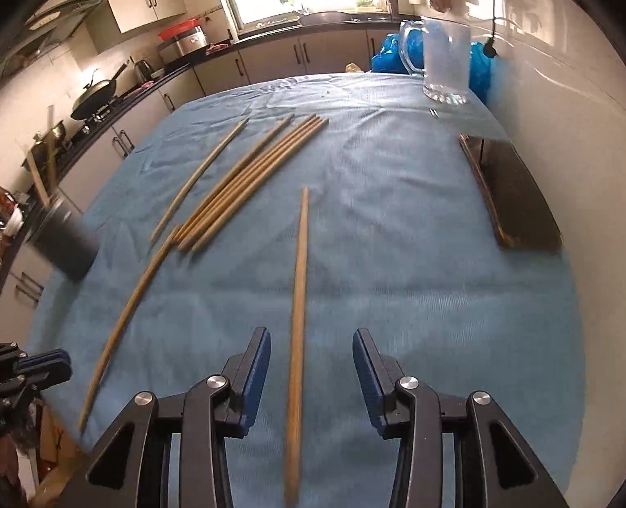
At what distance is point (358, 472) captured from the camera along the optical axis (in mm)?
98

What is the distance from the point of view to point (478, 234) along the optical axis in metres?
0.17

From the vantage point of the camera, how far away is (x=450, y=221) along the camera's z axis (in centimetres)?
18.3

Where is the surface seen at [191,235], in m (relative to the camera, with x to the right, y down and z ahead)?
(-0.112, -0.018, 0.214)

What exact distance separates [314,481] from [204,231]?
0.721 feet

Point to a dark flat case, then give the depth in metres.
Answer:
(515, 191), 0.181 metres

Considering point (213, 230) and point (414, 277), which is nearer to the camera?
point (414, 277)

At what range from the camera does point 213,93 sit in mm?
1355

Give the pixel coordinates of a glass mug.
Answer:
[443,56]

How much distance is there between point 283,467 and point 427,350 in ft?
0.36

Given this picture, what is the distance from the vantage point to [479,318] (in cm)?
13.6

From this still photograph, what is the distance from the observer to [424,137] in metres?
0.25

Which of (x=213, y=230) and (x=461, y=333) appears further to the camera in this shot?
(x=213, y=230)

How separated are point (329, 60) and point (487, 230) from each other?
1.41m

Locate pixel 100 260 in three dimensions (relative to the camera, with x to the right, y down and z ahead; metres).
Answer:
(-0.272, 0.003, 0.236)

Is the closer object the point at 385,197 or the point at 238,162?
the point at 385,197

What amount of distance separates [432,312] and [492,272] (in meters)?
0.06

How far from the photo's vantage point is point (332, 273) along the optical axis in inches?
6.88

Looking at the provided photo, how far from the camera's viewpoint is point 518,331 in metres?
0.12
